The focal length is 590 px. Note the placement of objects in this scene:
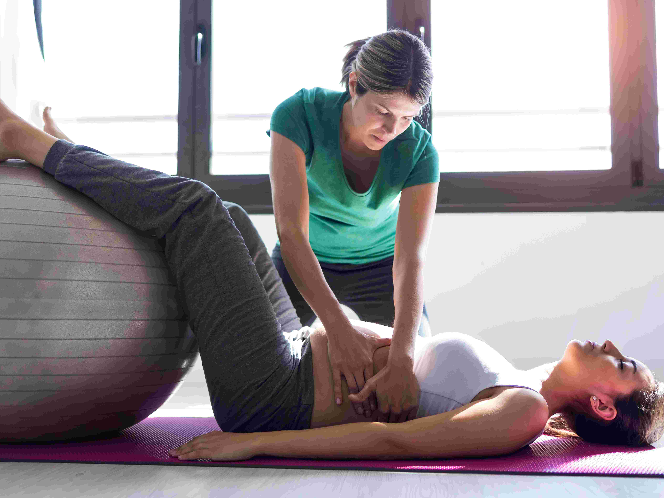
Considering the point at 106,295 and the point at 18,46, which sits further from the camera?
the point at 18,46

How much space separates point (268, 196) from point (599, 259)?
1719mm

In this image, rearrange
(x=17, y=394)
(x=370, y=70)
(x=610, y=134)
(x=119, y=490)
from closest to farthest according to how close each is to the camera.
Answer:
(x=119, y=490), (x=17, y=394), (x=370, y=70), (x=610, y=134)

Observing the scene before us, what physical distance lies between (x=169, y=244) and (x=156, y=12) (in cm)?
256

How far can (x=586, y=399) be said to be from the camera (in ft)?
4.56

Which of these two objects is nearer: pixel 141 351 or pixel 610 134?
pixel 141 351

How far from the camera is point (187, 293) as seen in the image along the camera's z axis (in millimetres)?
1293

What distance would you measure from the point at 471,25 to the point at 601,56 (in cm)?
72

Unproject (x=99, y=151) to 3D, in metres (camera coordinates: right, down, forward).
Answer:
(-0.60, -0.25, 1.50)

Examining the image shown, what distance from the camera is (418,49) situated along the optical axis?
5.02 ft

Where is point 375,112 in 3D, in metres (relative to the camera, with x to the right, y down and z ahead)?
(0.11, -0.35, 1.52)

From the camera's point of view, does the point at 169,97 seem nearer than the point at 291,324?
No

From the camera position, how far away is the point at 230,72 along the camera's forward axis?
3350mm

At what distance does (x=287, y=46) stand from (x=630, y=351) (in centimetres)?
243

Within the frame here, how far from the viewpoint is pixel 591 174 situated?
3062 millimetres

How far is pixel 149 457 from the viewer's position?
124cm

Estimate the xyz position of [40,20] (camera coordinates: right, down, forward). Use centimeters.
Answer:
(-171, -134, 341)

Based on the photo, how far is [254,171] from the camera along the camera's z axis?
11.0 feet

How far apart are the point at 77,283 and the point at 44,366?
0.18 m

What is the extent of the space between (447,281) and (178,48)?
1984 mm

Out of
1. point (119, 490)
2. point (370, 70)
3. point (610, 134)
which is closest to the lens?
point (119, 490)

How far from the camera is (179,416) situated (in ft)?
6.26

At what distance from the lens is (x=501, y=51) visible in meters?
3.24
